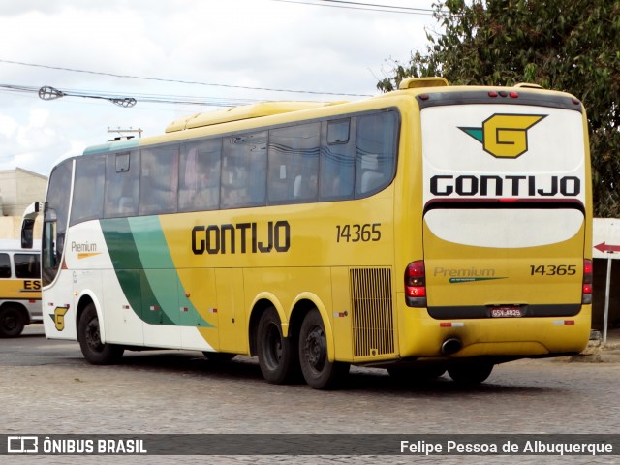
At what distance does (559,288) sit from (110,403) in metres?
5.16

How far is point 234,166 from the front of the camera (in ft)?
59.0

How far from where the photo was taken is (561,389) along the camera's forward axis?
16031 mm

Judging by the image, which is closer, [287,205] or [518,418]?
[518,418]

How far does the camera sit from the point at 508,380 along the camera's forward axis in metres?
17.9

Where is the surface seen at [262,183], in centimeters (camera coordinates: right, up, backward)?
(-62, 63, -1734)

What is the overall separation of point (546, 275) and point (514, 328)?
0.72 meters

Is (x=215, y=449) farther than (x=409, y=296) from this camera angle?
No

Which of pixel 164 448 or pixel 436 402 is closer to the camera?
pixel 164 448

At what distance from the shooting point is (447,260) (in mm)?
14578

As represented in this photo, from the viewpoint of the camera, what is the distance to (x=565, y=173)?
1516 centimetres

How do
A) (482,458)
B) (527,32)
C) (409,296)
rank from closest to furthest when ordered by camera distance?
(482,458) < (409,296) < (527,32)

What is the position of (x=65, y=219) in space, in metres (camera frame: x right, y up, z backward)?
(-4.14, 0.22, -22.61)

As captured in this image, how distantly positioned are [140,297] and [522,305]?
7335 mm

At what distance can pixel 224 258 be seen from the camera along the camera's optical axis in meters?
18.3

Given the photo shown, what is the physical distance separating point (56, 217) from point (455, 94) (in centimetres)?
1016

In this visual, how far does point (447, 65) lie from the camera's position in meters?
28.7

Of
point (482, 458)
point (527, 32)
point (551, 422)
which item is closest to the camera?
point (482, 458)

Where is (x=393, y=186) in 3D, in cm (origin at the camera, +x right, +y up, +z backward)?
(92, 51, -1473)

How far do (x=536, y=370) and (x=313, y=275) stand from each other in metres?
5.23

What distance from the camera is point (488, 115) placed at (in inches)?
587

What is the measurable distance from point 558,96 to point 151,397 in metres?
5.79

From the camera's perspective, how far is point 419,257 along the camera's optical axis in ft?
47.4
